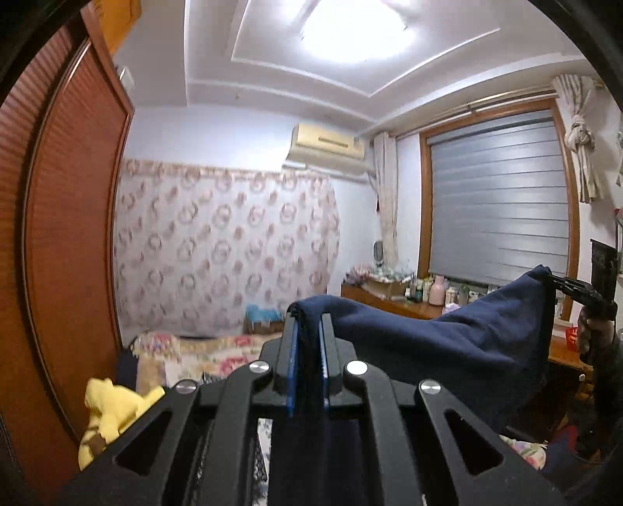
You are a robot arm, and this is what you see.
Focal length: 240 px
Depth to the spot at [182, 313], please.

Roughly 196.7 cm from the viewpoint.

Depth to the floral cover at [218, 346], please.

Roughly 137.8 cm from the viewpoint.

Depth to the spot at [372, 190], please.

Roughly 271.4 cm from the viewpoint.

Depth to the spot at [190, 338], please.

Roughly 137.7 cm from the viewpoint.

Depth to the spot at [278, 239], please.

Roughly 230.9 cm from the viewpoint.

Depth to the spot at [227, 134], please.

Roughly 199.5 cm from the viewpoint.

